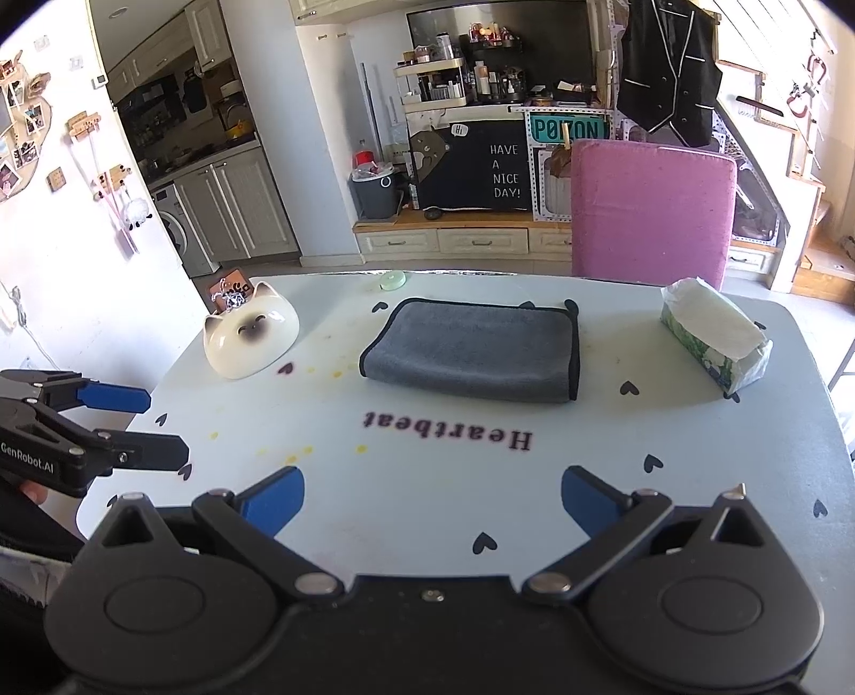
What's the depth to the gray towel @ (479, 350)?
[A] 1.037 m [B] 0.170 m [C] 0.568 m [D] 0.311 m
[C]
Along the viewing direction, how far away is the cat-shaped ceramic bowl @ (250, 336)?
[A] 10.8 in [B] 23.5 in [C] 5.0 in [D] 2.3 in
[B]
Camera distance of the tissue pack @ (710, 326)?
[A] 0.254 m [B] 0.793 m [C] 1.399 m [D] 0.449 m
[D]
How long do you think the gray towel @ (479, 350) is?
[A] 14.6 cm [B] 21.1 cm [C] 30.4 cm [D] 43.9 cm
[C]
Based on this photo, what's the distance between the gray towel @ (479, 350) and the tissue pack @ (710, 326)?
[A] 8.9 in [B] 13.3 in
[B]
